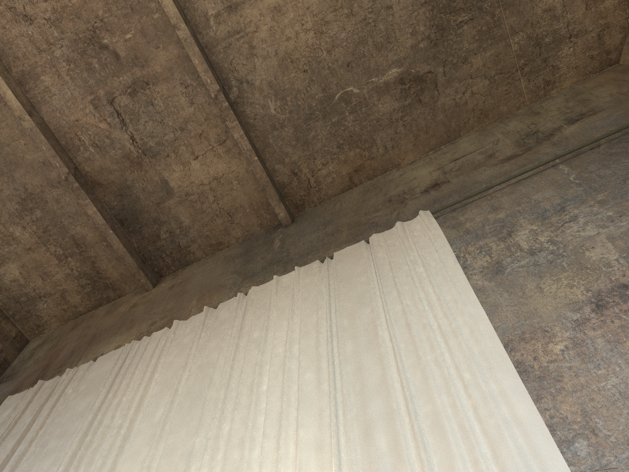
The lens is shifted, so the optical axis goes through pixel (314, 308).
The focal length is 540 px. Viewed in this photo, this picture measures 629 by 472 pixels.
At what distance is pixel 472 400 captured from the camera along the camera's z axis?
430 cm

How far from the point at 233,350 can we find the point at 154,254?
5131 mm

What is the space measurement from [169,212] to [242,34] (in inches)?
140

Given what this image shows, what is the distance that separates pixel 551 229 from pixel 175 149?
685 centimetres

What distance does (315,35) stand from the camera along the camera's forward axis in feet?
29.7

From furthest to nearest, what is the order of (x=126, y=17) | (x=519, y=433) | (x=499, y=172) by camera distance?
(x=126, y=17)
(x=499, y=172)
(x=519, y=433)

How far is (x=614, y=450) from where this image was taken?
3.58 m

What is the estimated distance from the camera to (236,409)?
18.8ft

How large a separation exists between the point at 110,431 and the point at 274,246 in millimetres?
4433

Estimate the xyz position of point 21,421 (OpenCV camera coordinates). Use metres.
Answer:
(-4.43, 1.70, 8.17)

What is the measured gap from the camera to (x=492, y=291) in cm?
563

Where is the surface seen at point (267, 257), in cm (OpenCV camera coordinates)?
(-83, -91, 950)

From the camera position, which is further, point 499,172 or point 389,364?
point 499,172

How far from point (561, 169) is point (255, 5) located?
552 cm

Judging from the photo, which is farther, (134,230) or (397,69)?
(134,230)

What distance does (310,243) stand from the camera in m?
9.08

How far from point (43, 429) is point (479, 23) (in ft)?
30.5

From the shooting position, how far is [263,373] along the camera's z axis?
241 inches

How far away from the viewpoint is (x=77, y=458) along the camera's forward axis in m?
6.38

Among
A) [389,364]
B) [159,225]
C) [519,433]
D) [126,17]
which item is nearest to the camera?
[519,433]

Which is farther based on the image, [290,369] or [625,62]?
[625,62]

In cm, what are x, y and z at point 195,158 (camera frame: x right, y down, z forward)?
(-222, -280, 1008)

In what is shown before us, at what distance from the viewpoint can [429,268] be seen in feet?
20.5
